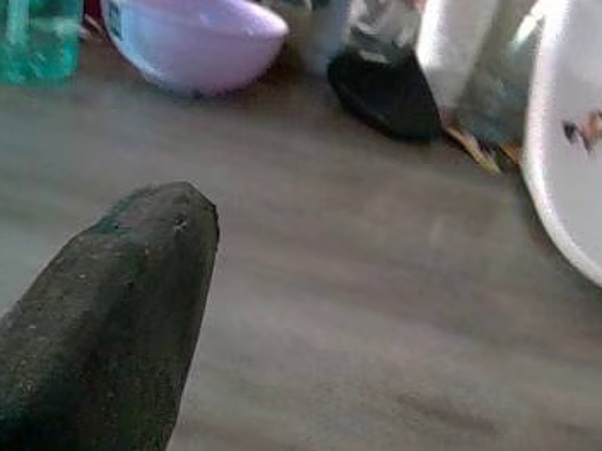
What's the depth of pixel (248,221) in this frame (centimetres)? Around 38 centimetres.
For pixel (50,180) and pixel (192,301), how much farther from the camera is the first (centimetres)? Around 28 centimetres.
How far does pixel (233,407) lie from the point of view of this shot (centimetres)? Around 26 centimetres.
does pixel (219,426) sit further than 10 centimetres away from the lens
(Y/N) Y.
